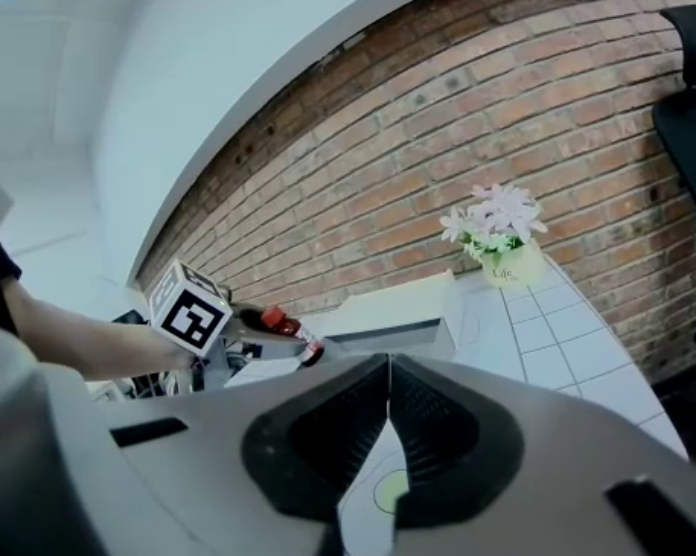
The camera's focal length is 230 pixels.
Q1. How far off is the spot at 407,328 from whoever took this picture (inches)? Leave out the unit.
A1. 13.9

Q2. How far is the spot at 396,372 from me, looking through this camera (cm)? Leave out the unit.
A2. 10.2

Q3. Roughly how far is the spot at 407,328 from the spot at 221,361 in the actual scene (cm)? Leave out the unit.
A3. 25.9

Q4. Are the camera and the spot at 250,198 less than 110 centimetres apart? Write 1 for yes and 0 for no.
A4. 1

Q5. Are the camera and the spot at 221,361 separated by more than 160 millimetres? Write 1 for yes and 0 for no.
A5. 1

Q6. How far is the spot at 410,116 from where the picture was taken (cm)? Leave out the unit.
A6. 44.8

